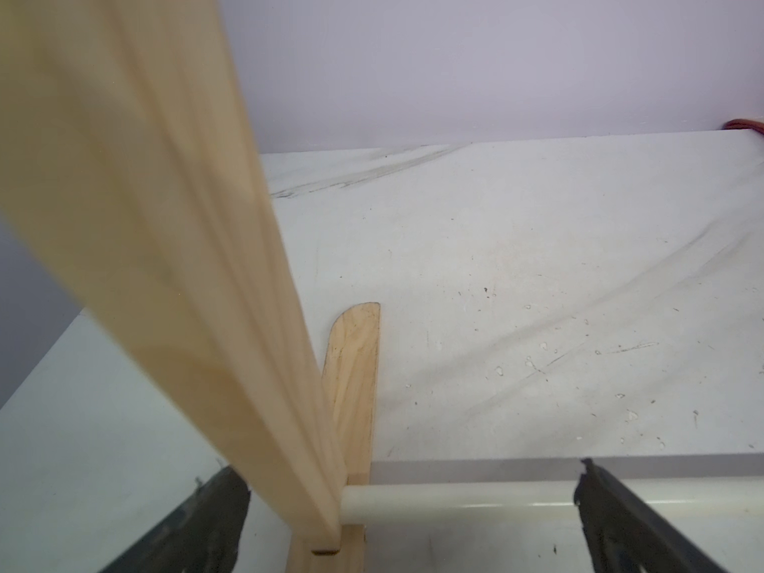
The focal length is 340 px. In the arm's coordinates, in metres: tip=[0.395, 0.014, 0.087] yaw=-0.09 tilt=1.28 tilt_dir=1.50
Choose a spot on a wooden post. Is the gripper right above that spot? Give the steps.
Wooden post: at (100, 136)
Spot straight below the gripper: (426, 547)
Error right in the picture ≈ -0.023 m
Error up in the picture ≈ -0.002 m
Picture right, in the arm's axes = (cos(yaw), sin(yaw)) = (cos(-0.09), sin(-0.09)) = (0.996, -0.090)
Picture up, in the arm's axes = (-sin(yaw), cos(yaw)) = (0.090, 0.996)
Move = error right × picture right + error up × picture up = -0.023 × (0.996, -0.090) + (-0.002) × (0.090, 0.996) = (-0.023, 0.000) m
Target = tip + move = (0.395, 0.014) + (-0.023, 0.000) = (0.372, 0.014) m
Length of the move = √((-0.023)² + 0.000²) = 0.023 m
Lined up (within 0.02 m)? 0.023 ≥ 0.02, so no
